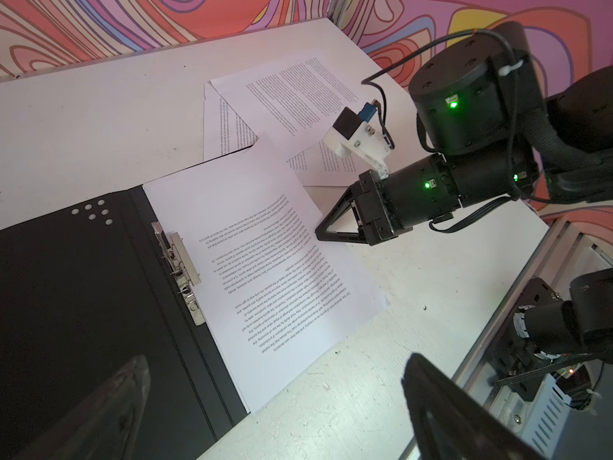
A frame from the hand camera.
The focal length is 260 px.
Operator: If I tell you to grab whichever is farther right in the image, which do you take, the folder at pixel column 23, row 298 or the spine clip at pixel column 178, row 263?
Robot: The spine clip
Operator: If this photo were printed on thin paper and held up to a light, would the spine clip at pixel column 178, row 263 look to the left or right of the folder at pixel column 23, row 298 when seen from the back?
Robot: Left
